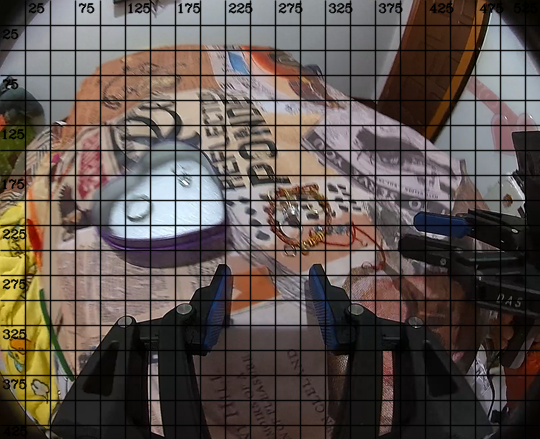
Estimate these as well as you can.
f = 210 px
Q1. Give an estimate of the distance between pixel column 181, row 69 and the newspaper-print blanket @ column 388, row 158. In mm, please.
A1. 577mm

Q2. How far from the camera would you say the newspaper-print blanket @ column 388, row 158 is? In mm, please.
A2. 253mm

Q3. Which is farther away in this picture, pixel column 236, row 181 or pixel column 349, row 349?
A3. pixel column 236, row 181

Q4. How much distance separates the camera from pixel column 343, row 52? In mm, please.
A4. 1259mm

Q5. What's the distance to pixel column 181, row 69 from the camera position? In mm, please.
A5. 443mm

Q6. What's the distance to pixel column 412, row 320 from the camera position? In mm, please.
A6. 63mm

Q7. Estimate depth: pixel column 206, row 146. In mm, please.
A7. 200mm

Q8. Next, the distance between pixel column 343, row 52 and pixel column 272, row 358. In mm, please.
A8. 1980mm

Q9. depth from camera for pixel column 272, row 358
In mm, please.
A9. 103mm

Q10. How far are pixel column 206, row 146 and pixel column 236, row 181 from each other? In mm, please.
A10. 56mm

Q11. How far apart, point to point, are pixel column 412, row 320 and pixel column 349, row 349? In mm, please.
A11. 30mm

